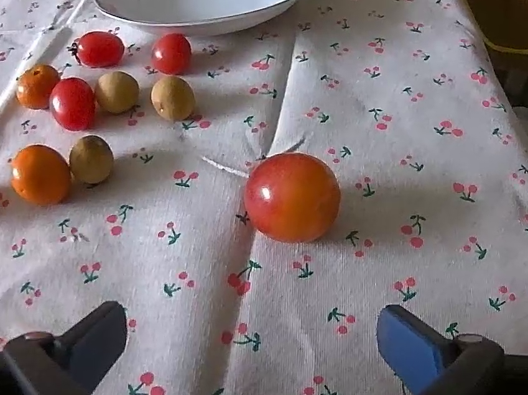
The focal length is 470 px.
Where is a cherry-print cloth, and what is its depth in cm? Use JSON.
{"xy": [369, 118], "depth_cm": 26.6}
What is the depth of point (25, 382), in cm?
6.9
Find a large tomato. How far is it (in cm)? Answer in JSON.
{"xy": [291, 197], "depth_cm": 19.5}
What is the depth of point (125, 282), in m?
0.213
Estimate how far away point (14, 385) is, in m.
0.074
